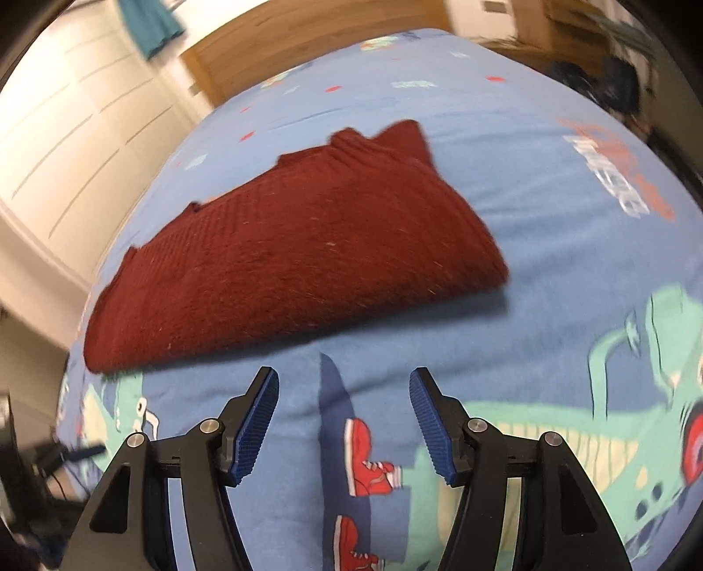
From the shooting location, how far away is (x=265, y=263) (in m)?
0.179

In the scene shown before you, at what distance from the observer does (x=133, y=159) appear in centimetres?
97.2

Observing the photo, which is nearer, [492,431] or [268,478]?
[492,431]

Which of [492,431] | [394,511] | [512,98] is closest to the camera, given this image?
[492,431]

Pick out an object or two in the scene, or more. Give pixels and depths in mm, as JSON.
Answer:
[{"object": "blue cartoon bedsheet", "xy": [549, 246], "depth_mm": 148}]

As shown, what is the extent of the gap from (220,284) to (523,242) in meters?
0.220

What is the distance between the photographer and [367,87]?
0.433m

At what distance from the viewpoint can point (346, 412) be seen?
14.7cm

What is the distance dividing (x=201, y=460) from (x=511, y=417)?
0.140 m

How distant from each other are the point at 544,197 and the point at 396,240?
0.477 ft

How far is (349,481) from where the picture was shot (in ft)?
0.420

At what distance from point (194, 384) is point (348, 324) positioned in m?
0.142

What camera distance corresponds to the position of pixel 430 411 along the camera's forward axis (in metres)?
0.084

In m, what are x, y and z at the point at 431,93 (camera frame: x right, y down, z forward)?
(0.140, -0.338, 0.334)

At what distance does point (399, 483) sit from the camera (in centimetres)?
12.0

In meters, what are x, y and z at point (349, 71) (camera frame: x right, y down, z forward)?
(0.012, -0.666, 0.586)

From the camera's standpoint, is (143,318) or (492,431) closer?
(492,431)

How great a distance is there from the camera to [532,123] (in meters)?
0.224
